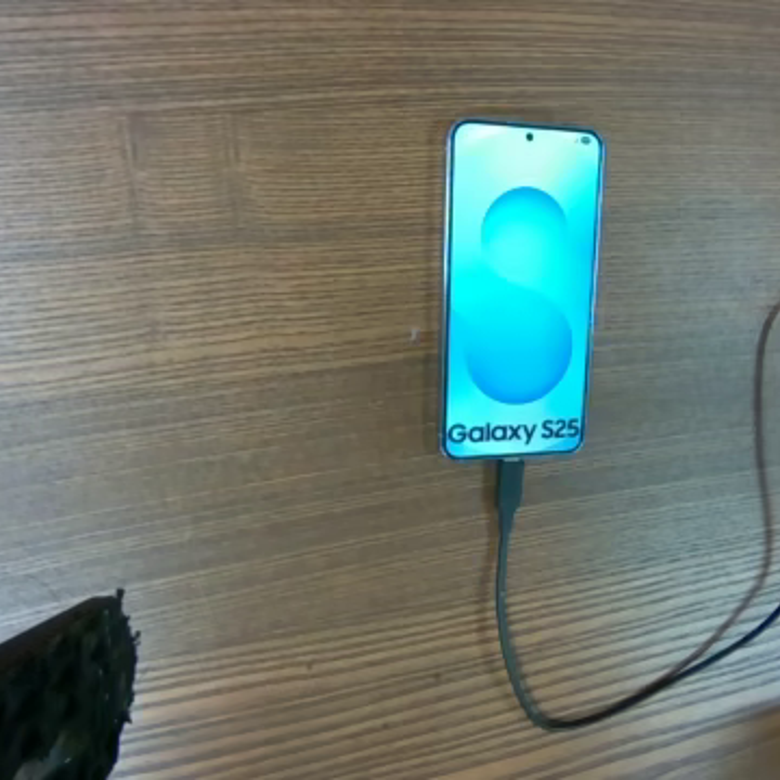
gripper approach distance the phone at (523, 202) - 24 centimeters.
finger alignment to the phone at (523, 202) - Right by 2 centimeters, up by 1 centimeter.
